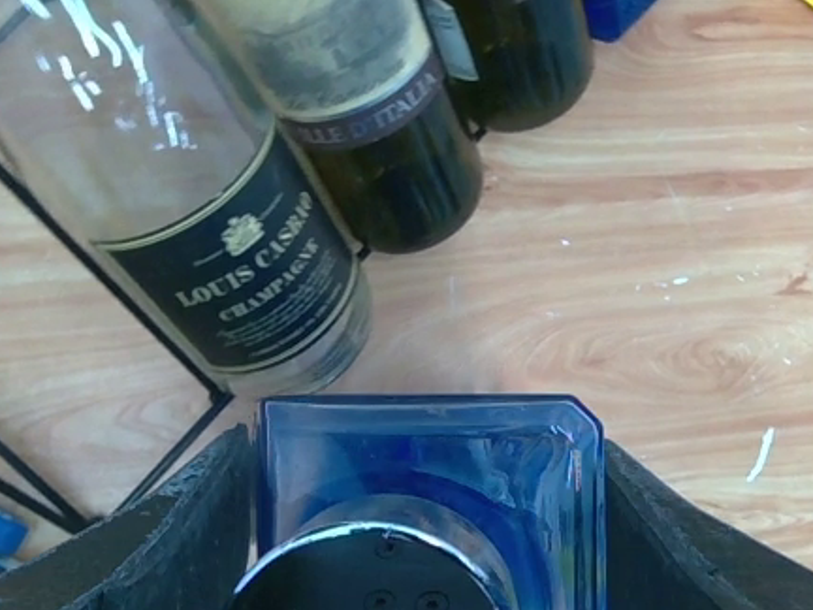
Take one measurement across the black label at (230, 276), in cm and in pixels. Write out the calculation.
Physical span ~ 7.0 cm
Edges: (167, 316), (329, 216)
Span in pixels = sqrt((329 - 167)**2 + (316 - 216)**2) = 190 px
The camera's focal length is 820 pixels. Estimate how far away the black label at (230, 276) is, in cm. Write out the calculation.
Distance = focal length * physical span / span in pixels = 820 * 7.0 / 190 = 30.2 cm
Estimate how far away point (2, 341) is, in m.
0.365
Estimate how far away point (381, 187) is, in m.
0.340
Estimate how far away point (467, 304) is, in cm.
42.0
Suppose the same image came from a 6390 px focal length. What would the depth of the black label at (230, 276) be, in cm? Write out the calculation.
Distance = focal length * physical span / span in pixels = 6390 * 7.0 / 190 = 235.4 cm
